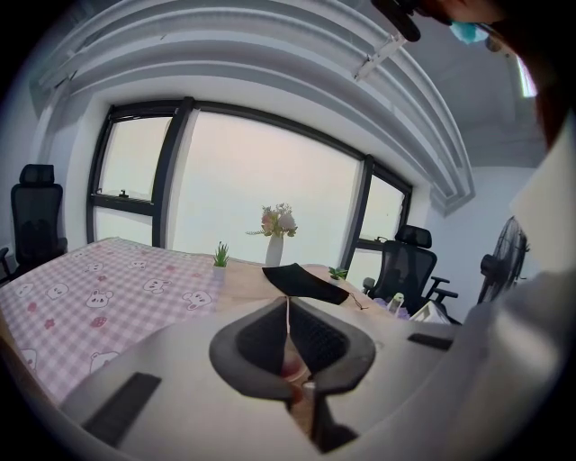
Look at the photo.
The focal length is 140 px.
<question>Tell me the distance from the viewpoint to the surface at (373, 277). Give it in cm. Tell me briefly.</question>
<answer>Roughly 152.4 centimetres from the viewpoint.</answer>
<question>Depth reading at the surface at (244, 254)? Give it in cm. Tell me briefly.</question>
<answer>I'd estimate 109.0 centimetres.</answer>
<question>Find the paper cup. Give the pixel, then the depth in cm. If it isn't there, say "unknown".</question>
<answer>unknown</answer>
